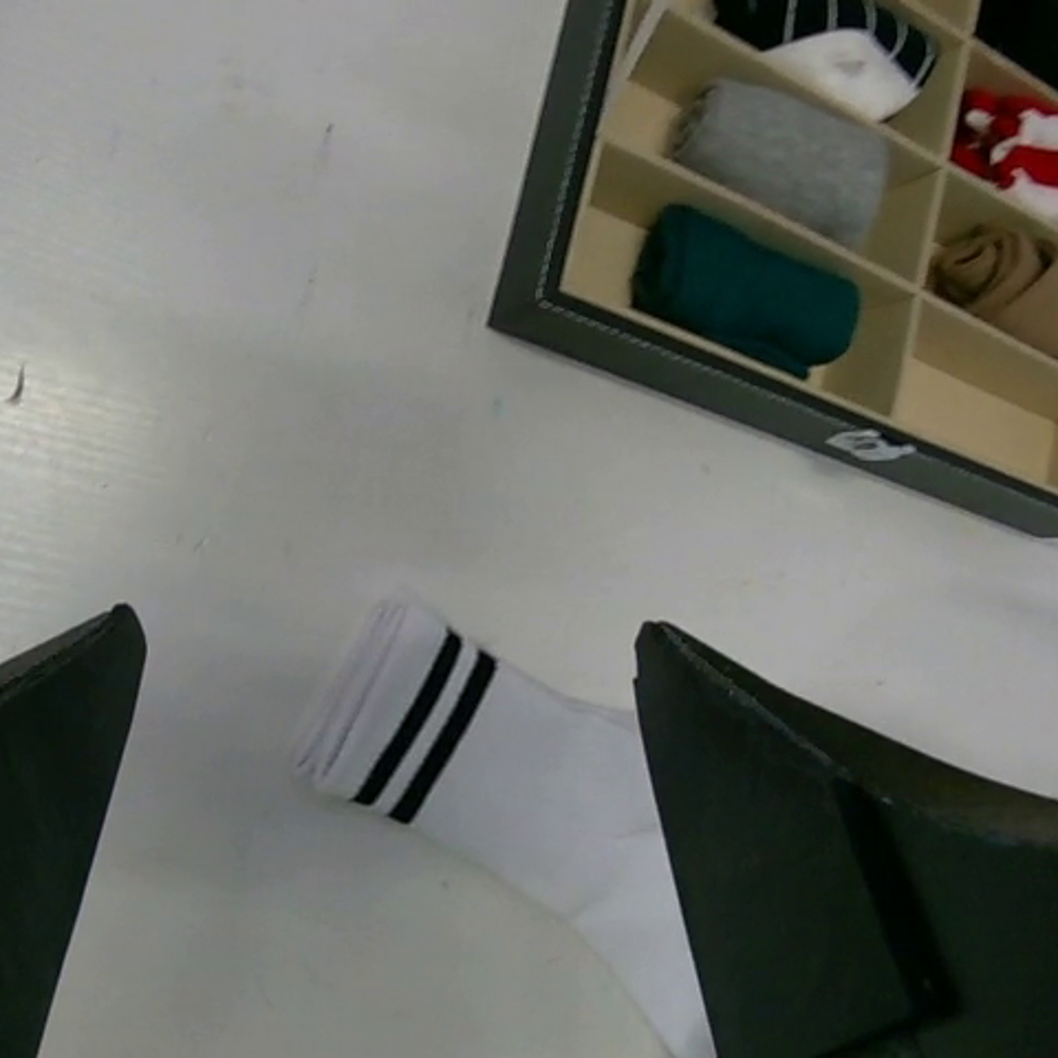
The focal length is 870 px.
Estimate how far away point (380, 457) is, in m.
0.33
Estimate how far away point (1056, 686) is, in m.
0.46
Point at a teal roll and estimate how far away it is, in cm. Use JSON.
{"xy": [704, 276], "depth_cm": 32.6}
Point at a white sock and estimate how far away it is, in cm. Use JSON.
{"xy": [523, 776], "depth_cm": 34.9}
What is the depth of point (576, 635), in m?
0.36
